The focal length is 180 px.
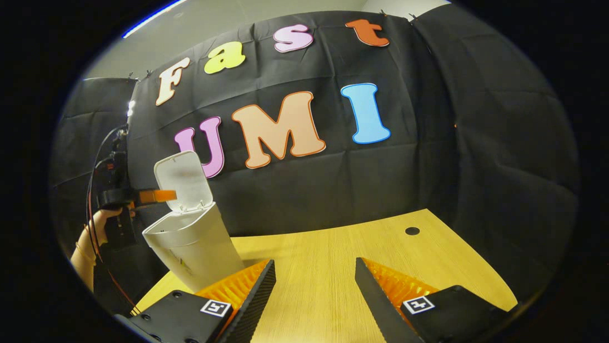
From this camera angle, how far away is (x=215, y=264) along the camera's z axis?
35.0 centimetres

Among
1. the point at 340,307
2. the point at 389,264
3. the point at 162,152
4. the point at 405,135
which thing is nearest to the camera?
the point at 340,307

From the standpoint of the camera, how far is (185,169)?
1.540 feet

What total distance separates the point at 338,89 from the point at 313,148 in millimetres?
287

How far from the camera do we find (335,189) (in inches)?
28.13

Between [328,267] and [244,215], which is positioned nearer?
[328,267]

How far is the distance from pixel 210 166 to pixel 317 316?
2.534 ft

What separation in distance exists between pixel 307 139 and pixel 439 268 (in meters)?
0.654

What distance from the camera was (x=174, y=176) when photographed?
47.1cm

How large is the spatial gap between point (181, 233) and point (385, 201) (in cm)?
71.9

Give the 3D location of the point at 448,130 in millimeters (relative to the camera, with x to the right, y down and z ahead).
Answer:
(616, -235, 595)

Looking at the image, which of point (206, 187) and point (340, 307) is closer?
point (340, 307)

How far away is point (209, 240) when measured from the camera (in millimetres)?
355

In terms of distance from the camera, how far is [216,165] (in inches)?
29.76

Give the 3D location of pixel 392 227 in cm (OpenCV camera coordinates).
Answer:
(32.9, 22.5, 59.5)

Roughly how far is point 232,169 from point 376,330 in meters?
0.800

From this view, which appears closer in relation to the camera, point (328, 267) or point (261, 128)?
point (328, 267)

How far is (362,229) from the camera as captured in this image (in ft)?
2.090

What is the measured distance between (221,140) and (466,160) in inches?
42.31

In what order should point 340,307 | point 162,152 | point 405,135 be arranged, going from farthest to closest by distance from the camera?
point 162,152 > point 405,135 > point 340,307

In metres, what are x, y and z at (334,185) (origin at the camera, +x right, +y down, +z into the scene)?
(0.120, 0.062, 0.712)

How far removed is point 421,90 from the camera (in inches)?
22.96

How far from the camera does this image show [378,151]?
0.664m
